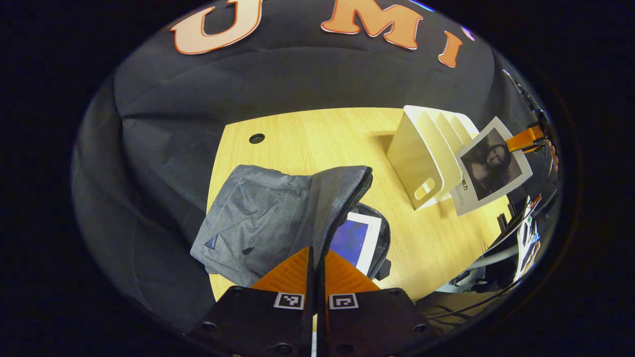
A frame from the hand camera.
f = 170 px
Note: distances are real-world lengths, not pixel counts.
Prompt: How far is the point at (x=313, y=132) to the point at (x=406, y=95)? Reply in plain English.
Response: Measured in 3D, the distance from the point at (x=313, y=132) to the point at (x=406, y=95) is 0.509 metres.

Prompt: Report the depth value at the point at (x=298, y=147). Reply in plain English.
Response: The distance from the camera to the point at (x=298, y=147) comes out to 0.520 metres.

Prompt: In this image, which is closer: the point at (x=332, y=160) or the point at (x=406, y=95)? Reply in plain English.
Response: Of the point at (x=332, y=160) and the point at (x=406, y=95), nearest the camera position is the point at (x=332, y=160).

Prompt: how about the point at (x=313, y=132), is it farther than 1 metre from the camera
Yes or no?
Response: no

